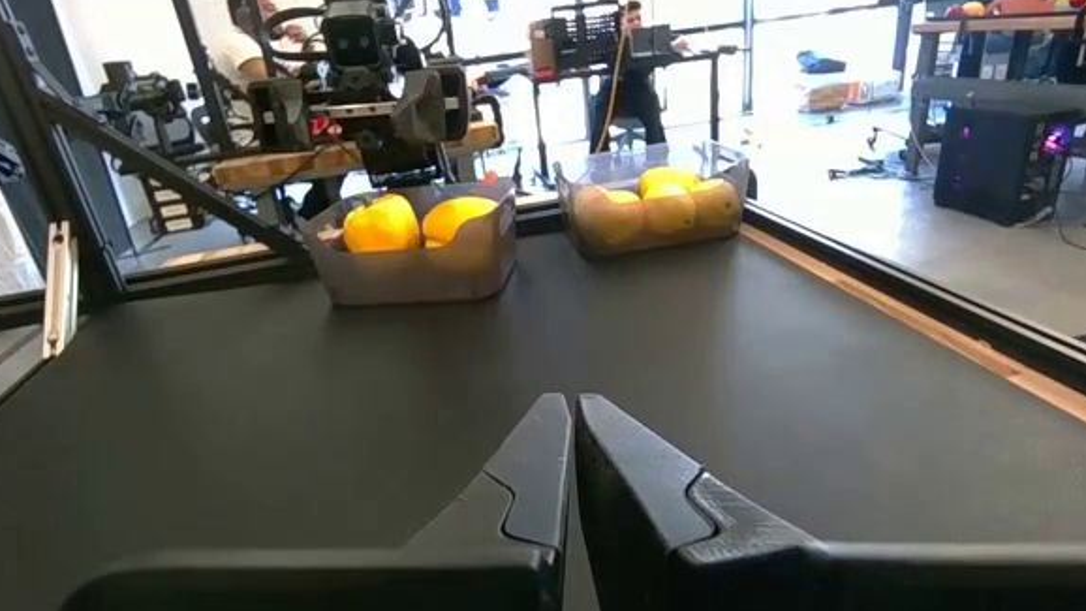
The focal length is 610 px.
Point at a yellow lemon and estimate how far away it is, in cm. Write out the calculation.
Location: (380, 224)
Edge pixels: (345, 225), (416, 221)
Apparent size = √((416 - 345)² + (225 - 221)²) = 71 px
Actual size ≈ 7.3 cm
Depth = focal length · actual size / apparent size = 610 · 7.3 / 71 = 62.7 cm
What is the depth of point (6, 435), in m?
0.47
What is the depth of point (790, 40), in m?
4.59
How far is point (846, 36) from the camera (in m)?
4.60
